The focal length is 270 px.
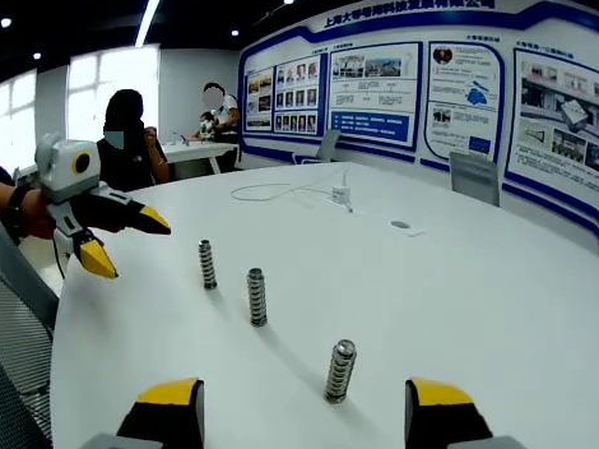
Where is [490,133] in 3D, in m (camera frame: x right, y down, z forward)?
(1.413, -0.739, 1.578)

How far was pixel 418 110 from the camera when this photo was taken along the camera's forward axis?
2038 mm

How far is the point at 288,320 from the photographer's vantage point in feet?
0.831

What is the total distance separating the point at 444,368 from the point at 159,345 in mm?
262

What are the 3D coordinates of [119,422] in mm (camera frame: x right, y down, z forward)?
(-137, 140, 124)

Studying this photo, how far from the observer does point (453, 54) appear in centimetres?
160.4

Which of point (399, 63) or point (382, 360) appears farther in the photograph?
point (399, 63)

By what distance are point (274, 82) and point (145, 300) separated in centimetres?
400.4

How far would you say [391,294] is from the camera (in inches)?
11.79

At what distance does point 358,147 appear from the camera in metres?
2.696

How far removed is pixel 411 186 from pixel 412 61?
1776 millimetres

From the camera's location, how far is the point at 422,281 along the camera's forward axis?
1.072 ft

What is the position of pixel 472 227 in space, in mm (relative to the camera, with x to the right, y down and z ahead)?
(409, -4, 546)

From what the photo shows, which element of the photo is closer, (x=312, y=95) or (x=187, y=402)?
(x=187, y=402)

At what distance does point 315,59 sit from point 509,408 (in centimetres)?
349.1

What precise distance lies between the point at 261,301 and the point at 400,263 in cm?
22.7

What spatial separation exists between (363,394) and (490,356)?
14.3 cm

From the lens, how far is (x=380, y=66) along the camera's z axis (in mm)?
2207

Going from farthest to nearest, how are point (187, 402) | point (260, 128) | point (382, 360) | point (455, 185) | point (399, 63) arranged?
point (260, 128) → point (399, 63) → point (455, 185) → point (382, 360) → point (187, 402)

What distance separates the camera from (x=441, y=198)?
31.18 inches

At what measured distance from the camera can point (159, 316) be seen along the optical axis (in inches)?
9.61

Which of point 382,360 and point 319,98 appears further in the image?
point 319,98

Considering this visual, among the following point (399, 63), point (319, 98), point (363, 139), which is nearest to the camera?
point (399, 63)
